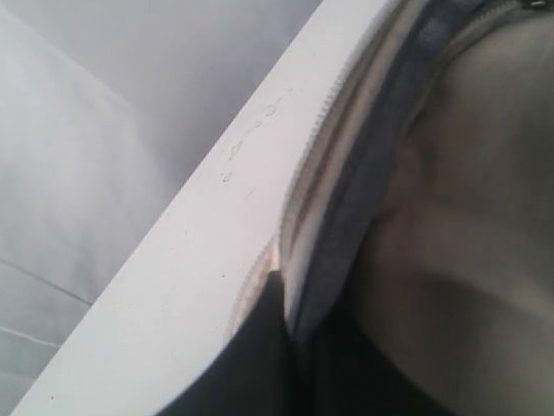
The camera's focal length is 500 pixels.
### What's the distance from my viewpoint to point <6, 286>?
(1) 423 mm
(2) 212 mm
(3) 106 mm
1

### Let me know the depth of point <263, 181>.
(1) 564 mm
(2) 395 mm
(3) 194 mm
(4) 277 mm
2

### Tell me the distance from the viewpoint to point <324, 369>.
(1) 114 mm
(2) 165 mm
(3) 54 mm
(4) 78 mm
4

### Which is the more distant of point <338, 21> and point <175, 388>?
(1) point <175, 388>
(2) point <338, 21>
2

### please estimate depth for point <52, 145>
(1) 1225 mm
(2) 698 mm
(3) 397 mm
3

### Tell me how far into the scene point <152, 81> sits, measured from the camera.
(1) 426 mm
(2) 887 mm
1

